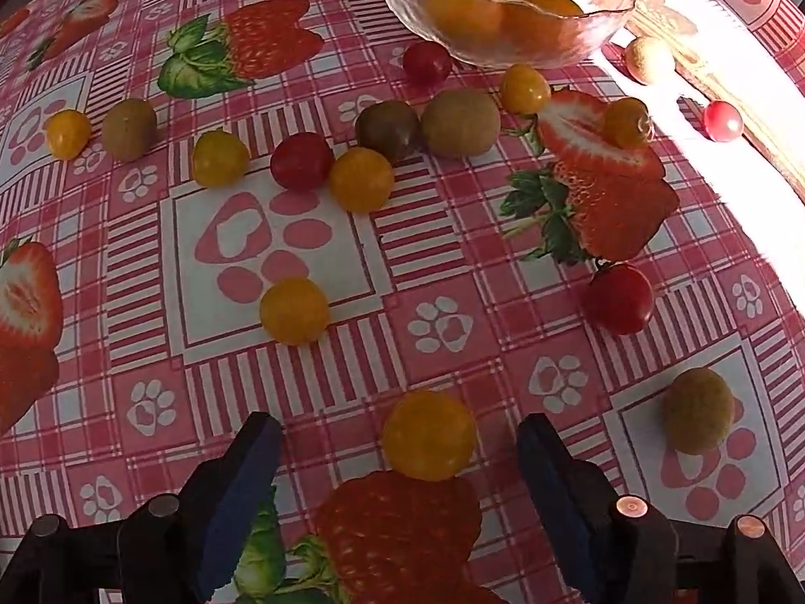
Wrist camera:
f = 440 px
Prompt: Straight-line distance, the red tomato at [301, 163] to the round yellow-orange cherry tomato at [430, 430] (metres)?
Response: 0.092 metres.

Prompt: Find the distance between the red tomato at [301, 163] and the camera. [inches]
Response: 5.3 inches.

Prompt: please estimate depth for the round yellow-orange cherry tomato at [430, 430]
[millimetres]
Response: 104 millimetres.

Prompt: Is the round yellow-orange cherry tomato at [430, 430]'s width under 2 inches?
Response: Yes.

